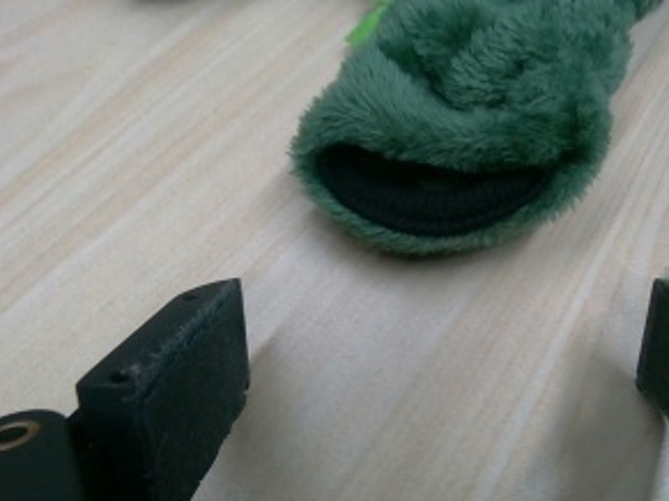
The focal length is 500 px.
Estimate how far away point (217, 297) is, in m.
0.080
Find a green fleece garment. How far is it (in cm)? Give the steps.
Position in the image: (449, 145)
Edge pixels: (300, 127), (610, 127)
Apparent size = 610 - 300 = 310 px
Real size ≈ 6.3 cm
Depth = focal length * real size / apparent size = 500 * 6.3 / 310 = 10.2 cm
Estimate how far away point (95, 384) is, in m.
0.056
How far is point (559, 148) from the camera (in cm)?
10.0
